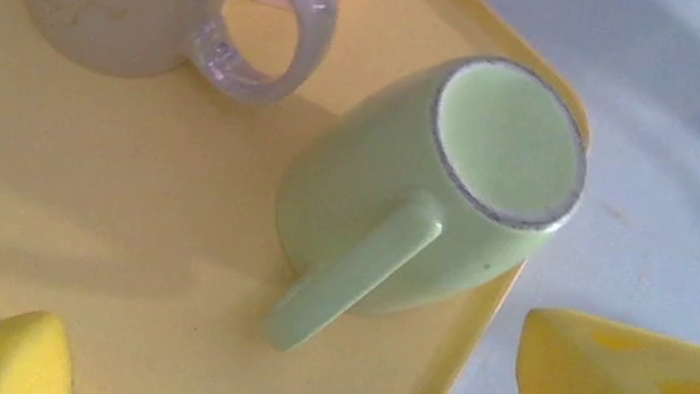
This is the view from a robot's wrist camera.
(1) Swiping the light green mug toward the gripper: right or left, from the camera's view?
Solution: Left.
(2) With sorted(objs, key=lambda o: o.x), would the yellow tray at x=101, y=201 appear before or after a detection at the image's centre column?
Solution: Before.
